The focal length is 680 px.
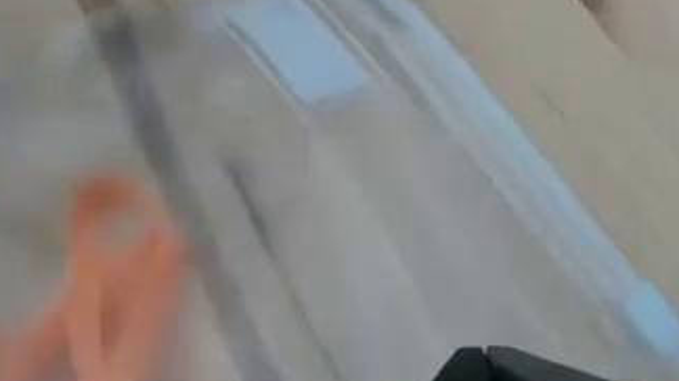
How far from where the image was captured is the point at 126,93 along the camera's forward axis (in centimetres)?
18.0

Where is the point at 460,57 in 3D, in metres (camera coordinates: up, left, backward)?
(0.036, -0.033, -0.185)

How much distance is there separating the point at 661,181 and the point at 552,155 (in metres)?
0.028

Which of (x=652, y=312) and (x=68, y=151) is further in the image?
(x=68, y=151)

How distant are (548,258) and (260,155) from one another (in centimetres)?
7.3

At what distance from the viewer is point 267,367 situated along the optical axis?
0.143 m

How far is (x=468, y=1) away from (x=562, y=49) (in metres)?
0.030

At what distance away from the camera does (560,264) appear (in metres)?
0.153

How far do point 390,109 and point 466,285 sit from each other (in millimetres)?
51

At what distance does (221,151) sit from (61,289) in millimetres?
48

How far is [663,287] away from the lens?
0.490 ft

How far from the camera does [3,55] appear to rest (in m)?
0.187

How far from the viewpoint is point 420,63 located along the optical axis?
0.184 m

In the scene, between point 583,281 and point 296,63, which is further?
point 296,63

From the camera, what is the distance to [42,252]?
0.158 meters

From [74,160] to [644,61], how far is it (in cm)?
15.0

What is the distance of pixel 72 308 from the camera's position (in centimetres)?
15.1

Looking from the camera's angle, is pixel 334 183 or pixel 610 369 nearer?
pixel 610 369

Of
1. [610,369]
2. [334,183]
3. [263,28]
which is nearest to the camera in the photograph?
[610,369]

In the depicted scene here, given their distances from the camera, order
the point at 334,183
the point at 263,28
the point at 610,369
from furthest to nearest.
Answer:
the point at 263,28
the point at 334,183
the point at 610,369

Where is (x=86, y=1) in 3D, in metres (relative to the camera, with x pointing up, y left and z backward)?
(0.050, 0.067, -0.196)

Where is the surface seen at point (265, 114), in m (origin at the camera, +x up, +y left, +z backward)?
(0.019, 0.018, -0.176)

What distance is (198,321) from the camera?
149 mm
